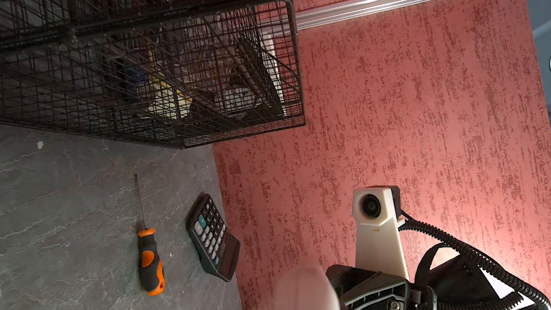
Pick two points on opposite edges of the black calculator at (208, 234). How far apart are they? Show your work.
True size ≈ 15.4 cm
Edge pixels: (192, 209), (233, 274)
Apparent size = √((233 - 192)² + (274 - 209)²) = 77 px
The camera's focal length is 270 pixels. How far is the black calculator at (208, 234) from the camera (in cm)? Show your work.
Depth = focal length · true size / apparent size = 270 · 15.4 / 77 = 54.0 cm
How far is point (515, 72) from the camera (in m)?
0.753
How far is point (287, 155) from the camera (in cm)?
76.1
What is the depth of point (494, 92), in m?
0.754
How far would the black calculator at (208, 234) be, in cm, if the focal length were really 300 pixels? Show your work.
Depth = focal length · true size / apparent size = 300 · 15.4 / 77 = 60.0 cm
